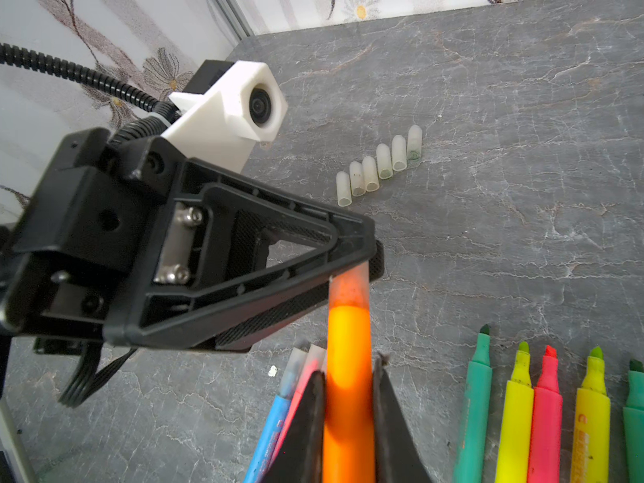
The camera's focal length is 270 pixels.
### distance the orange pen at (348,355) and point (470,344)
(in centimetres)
Straight line: 15.3 centimetres.

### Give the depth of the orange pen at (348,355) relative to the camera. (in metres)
It's 0.088 metres away.

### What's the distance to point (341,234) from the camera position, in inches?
4.1 inches from the camera.

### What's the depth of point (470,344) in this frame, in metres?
That's 0.196 metres.

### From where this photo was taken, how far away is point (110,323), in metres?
It's 0.096 metres away.

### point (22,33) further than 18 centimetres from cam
Yes

